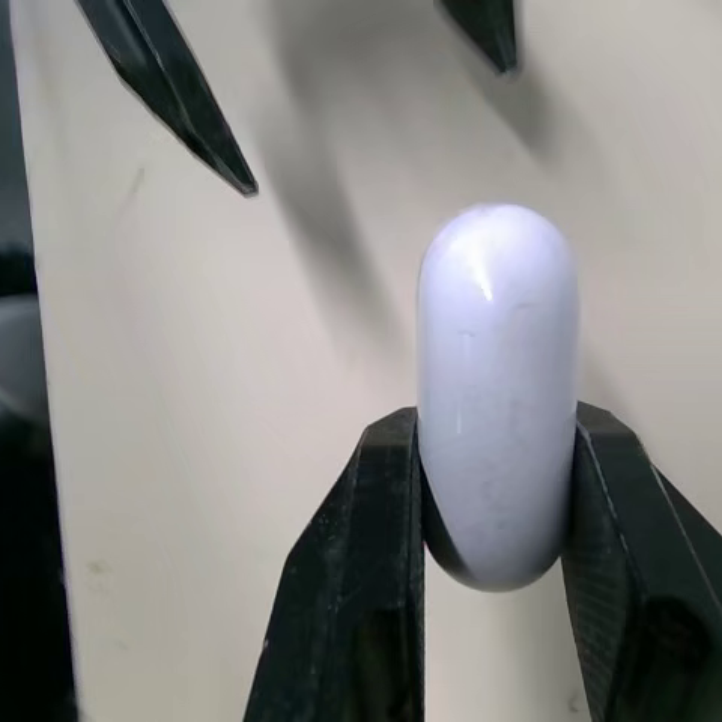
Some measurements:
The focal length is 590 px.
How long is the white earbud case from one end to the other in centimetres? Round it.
roughly 5 cm
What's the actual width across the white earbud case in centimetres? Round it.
roughly 2 cm
